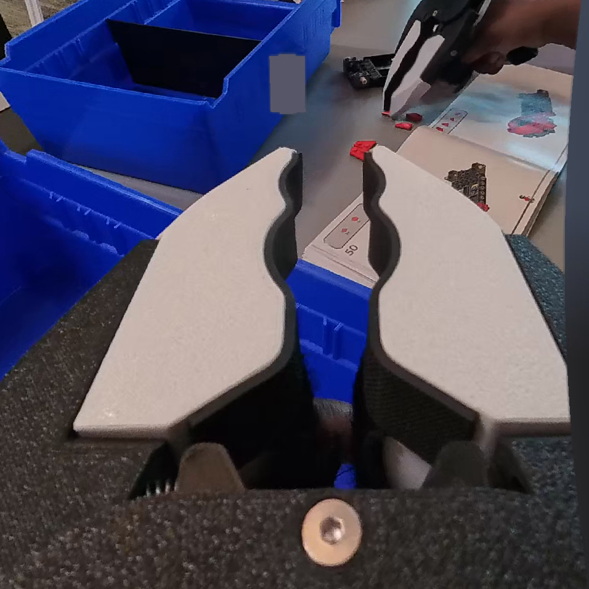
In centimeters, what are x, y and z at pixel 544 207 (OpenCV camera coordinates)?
(20.3, -7.4, 37.6)

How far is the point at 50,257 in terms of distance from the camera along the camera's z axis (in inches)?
14.38

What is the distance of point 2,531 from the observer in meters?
0.06

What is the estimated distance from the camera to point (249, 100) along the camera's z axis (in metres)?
0.38

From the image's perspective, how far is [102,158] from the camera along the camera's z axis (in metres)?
0.43

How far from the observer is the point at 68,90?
364 mm

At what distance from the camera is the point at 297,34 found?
42.2 cm

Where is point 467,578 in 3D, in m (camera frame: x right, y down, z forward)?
(0.017, 0.025, 0.052)

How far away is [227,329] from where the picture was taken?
81 mm

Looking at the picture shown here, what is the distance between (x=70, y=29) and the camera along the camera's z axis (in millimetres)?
442

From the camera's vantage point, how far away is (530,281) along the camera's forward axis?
0.08 m

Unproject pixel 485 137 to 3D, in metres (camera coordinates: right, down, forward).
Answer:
(0.182, -0.153, 0.431)
